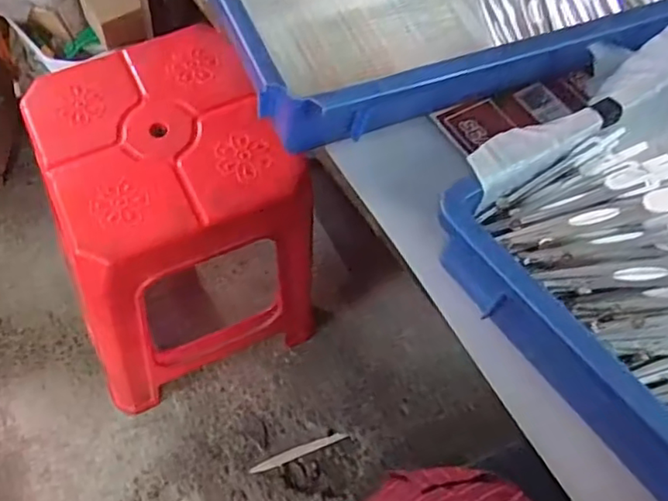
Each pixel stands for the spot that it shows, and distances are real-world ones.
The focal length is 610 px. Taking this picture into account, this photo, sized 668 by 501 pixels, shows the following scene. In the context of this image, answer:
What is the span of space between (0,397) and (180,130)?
0.573 metres

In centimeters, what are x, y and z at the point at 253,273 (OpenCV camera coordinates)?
(-14.2, 3.8, 102.6)

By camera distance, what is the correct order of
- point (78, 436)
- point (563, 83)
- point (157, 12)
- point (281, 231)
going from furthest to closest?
point (78, 436) > point (157, 12) > point (281, 231) > point (563, 83)

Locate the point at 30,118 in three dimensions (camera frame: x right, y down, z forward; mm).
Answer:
(-338, -147, 617)

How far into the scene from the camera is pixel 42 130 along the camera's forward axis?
614 millimetres

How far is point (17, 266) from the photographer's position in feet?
3.282

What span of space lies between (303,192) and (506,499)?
349mm

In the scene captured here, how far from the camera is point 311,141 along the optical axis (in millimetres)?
452

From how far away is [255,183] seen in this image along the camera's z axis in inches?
24.60

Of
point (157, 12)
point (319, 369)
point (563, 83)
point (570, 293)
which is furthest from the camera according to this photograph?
point (319, 369)

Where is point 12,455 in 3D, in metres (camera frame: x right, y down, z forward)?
(-0.490, 0.315, 0.860)

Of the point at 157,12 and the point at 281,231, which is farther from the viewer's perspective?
the point at 157,12

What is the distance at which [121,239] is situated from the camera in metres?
0.579

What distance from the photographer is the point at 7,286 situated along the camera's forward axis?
978mm

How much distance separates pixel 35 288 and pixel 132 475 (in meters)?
0.364

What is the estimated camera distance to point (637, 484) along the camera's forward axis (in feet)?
1.298

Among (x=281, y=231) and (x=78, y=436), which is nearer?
(x=281, y=231)

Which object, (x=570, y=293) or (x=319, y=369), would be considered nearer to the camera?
(x=570, y=293)

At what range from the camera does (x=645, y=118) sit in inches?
17.96

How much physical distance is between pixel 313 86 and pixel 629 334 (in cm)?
27.7

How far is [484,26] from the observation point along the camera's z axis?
21.20 inches

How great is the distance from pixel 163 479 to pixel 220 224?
1.599ft

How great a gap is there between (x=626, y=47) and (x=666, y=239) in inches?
6.71
